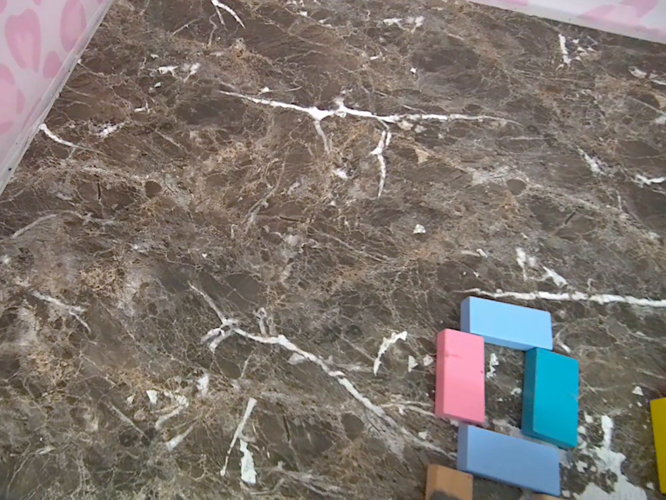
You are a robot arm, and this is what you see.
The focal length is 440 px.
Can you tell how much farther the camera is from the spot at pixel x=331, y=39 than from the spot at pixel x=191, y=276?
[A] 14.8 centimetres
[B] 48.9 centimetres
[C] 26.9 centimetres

[A] 14.8 centimetres

